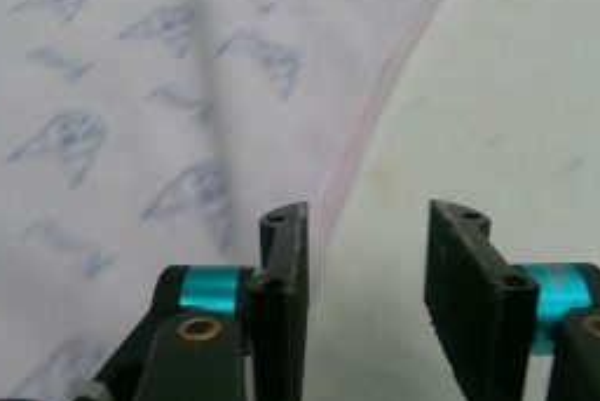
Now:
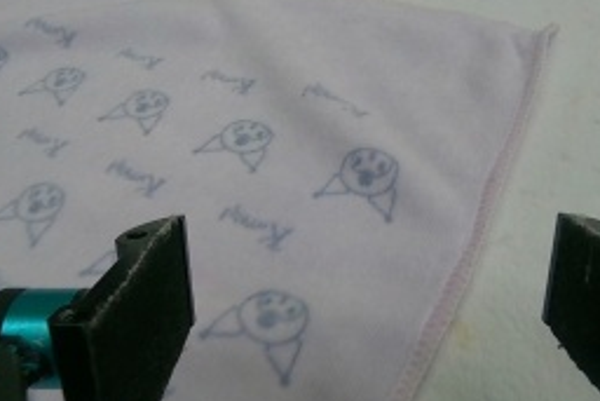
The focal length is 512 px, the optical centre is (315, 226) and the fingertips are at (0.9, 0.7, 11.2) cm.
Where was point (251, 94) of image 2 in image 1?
out of view
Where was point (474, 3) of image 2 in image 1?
out of view
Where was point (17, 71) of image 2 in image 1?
out of view
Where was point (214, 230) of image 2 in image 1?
[144, 109]
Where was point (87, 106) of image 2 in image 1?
out of view
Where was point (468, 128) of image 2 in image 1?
[373, 16]
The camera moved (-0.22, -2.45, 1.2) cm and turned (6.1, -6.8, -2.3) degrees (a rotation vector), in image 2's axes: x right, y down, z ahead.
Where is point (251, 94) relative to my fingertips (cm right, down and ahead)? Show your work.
In image 1: out of view, so can't triangulate
Depth ≈ 21.4 cm
Right of the camera = (x - centre x) × depth / focal length = (251 - 315) × 21.4 / 512 = -2.7 cm
Down from the camera = (y - centre y) × depth / focal length = (94 - 226) × 21.4 / 512 = -5.5 cm
From the fingertips = (right, down, depth) - fingertips = (-2.7, -5.5, 21.4) - (0.9, 0.7, 11.2) = (-3.6, -6.2, 10.2) cm
Would the fingertips close on that exact spot? no
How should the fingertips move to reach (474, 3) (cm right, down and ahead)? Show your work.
In image 1: out of view, so can't triangulate
Depth ≈ 23.3 cm
Right of the camera ≈ 7.3 cm
Down from the camera ≈ -10.3 cm
From the fingertips = (right, down, depth) - fingertips = (7.3, -10.3, 23.3) - (0.9, 0.7, 11.2) = (6.4, -11.0, 12.1) cm
Would the fingertips close on that exact spot? no
